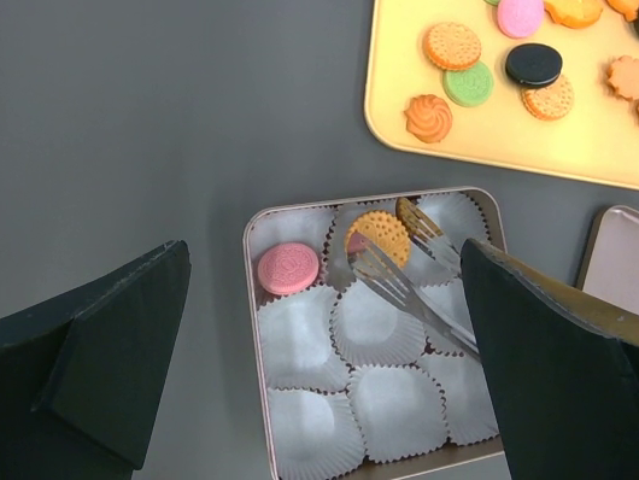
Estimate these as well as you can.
With the camera's leftward direction counted as positive, is the sideways correction the gripper needs to line up with the green cookie near (468, 87) negative or positive?
Negative.

From the camera's perspective, if the gripper moves sideways to knock the orange cookie near (452, 45) aside, is the gripper side closest to the orange cookie near (452, 45) its left or right?
Right.

With scissors working down from the picture's top, which of the green cookie near (468, 87) or the pink cookie near (520, 10) do they reach first?
The pink cookie.

After mirroring the image top-to-bottom, is the orange cookie near (452, 45) on the left or right side?
Right.

